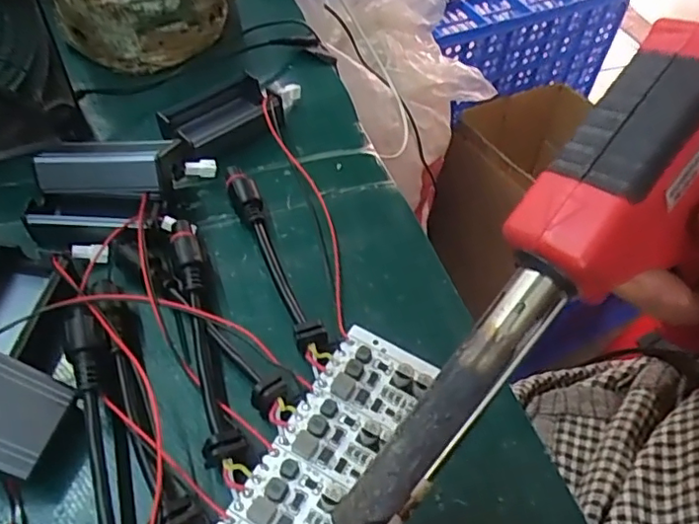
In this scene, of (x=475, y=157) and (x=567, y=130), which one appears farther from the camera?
(x=567, y=130)

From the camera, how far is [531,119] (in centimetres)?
109.7

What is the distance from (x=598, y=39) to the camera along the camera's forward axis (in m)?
1.140

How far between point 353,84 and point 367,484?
0.487 metres

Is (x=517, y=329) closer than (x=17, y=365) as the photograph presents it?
Yes

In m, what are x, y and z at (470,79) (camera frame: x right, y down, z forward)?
(0.141, -0.212, 0.689)

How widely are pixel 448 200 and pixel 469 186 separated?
45 mm

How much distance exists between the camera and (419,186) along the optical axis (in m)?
0.698

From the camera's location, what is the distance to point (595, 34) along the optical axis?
3.697ft

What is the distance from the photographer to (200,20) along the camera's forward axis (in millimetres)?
312

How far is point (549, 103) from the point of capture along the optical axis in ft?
3.620

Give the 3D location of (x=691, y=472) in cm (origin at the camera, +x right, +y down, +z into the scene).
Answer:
(15.1, 9.3, 26.2)

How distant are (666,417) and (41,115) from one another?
13.00 inches

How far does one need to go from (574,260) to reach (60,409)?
15.7 centimetres

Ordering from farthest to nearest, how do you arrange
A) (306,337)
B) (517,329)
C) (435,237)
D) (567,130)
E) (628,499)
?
(567,130), (435,237), (628,499), (306,337), (517,329)

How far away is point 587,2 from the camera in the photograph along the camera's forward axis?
1.059 m

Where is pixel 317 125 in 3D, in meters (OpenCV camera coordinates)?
(-0.016, -0.068, 0.298)

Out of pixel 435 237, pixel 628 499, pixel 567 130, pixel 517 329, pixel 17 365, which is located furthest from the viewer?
pixel 567 130

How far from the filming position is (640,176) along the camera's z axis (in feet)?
0.489

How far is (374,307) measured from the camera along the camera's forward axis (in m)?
0.231

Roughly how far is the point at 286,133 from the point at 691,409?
0.239m

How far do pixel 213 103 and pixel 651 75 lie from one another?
199mm

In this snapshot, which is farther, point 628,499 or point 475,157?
point 475,157
